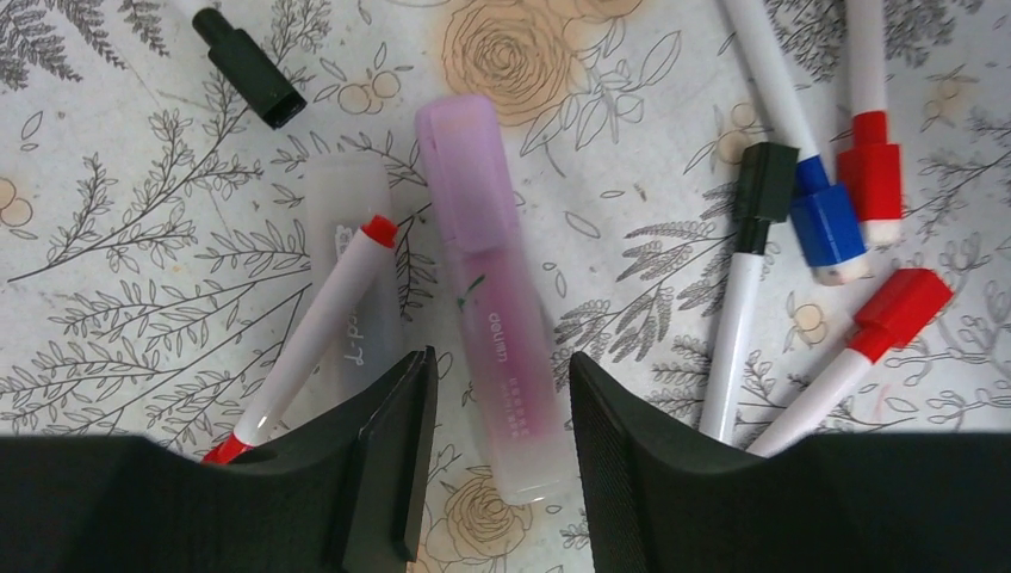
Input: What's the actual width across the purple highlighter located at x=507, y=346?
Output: Close to 22 millimetres.
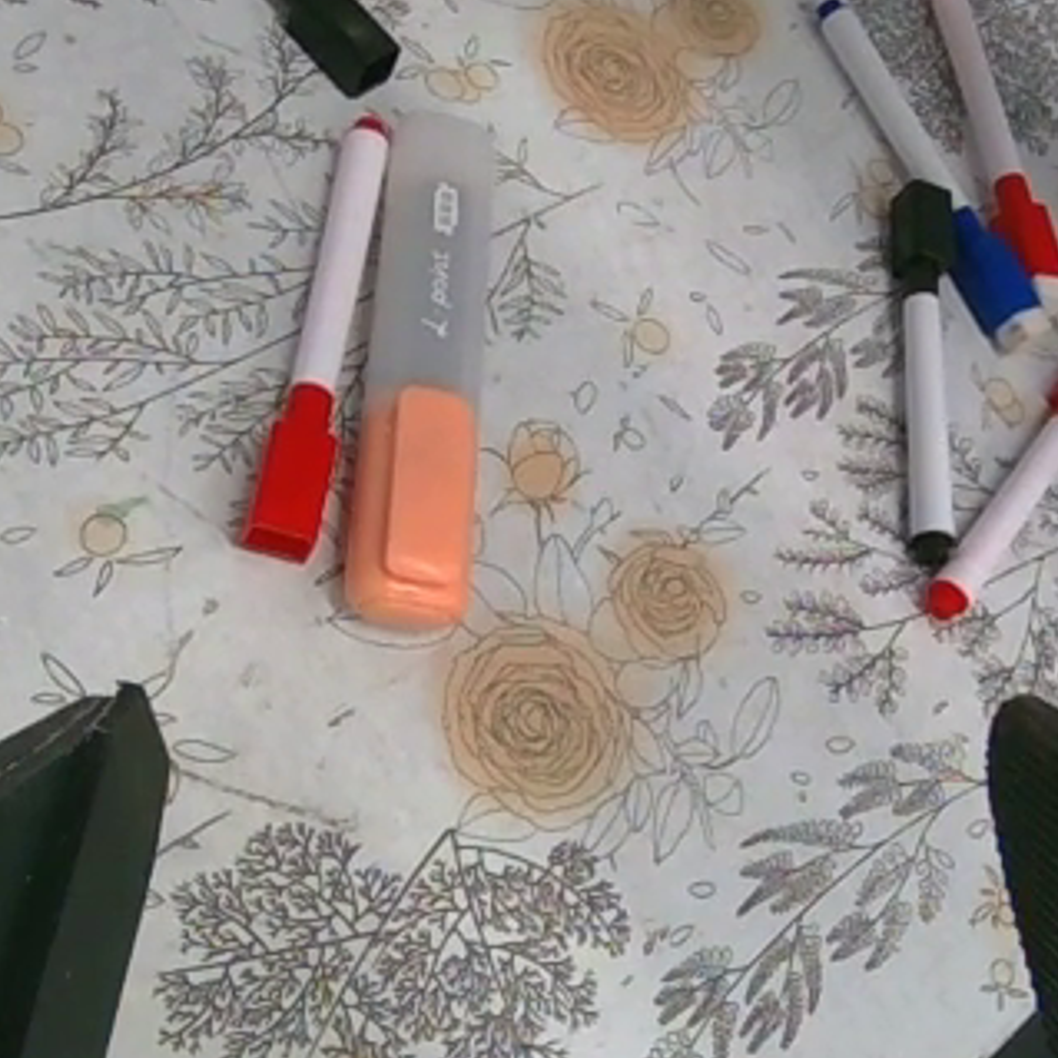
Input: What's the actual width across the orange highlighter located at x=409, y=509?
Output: Close to 22 millimetres.
